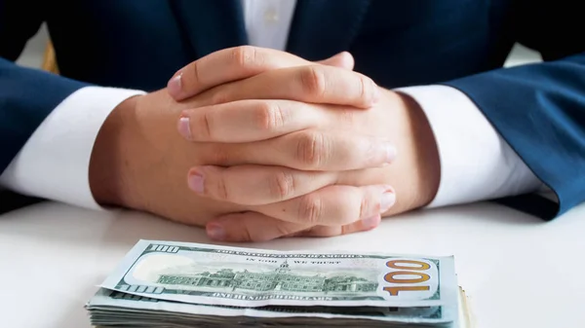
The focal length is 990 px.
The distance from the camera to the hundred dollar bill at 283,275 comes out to 45 centimetres.
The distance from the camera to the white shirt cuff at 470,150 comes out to 55 centimetres.
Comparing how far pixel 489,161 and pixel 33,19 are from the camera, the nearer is pixel 489,161.
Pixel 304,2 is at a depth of 66 centimetres.
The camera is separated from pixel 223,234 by 51 centimetres.
